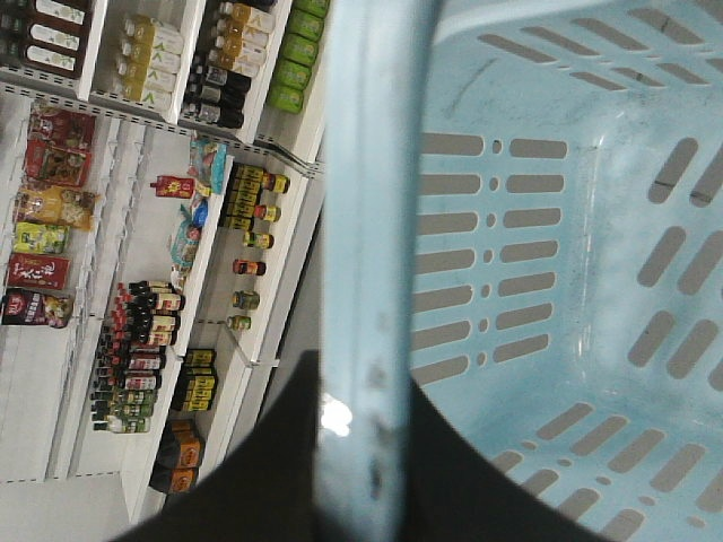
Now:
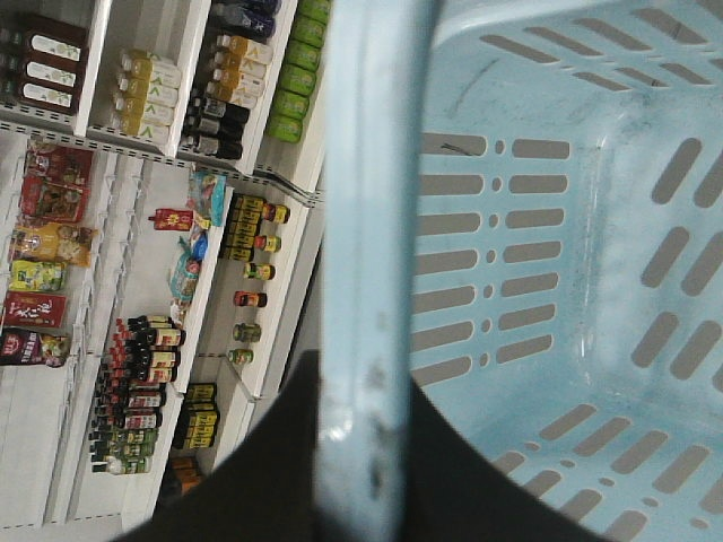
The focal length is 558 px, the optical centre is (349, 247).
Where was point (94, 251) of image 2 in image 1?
[96, 215]
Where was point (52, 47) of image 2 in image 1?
[56, 10]
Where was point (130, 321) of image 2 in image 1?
[131, 285]
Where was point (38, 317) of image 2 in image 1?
[42, 279]
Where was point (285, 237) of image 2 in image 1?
[284, 207]
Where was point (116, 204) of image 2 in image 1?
[119, 170]
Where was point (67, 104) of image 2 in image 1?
[70, 68]
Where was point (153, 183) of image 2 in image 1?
[154, 150]
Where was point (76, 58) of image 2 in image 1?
[79, 21]
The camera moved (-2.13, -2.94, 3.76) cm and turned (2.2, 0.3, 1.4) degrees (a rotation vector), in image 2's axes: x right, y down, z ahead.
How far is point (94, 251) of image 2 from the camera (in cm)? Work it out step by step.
In image 1: (96, 215)
Lens distortion: small
With the camera's turn undone = (96, 215) rotated by (-2.2, -0.3, -1.4) degrees = (92, 243)
Disparity in y = 243 − 251 = -8 px, too small to triangulate
Estimated depth ≈ 217.1 cm
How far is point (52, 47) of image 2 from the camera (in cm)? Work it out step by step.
In image 1: (56, 10)
Lens distortion: small
With the camera's turn undone = (56, 10) rotated by (-2.2, -0.3, -1.4) degrees = (51, 41)
Disparity in y = 41 − 47 = -6 px, too small to triangulate
Estimated depth ≈ 166.6 cm
